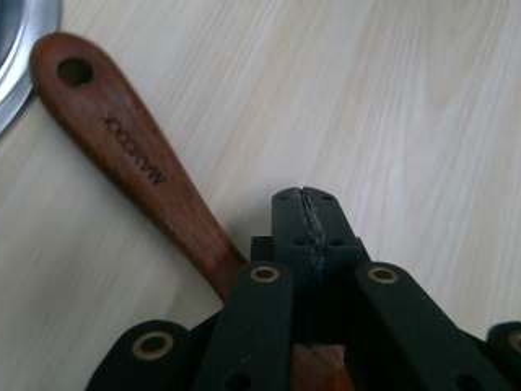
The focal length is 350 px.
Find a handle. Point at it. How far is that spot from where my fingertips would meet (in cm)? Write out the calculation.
Where the fingertips would meet: at (300, 219), depth ≈ 11.4 cm
Handle: at (87, 93), depth ≈ 9.9 cm
Forward = object depth - fingertip depth = 9.9 - 11.4 = -1.5 cm
Right of the fingertips ≈ -6.1 cm
Down from the fingertips ≈ -3.6 cm
Distance = sqrt(forward^2 + right^2 + down^2) = sqrt((-1.5)^2 + (-6.1)^2 + (-3.6)^2) = 7.2 cm
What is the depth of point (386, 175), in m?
0.125
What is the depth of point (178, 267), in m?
0.105
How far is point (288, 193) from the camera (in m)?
0.110
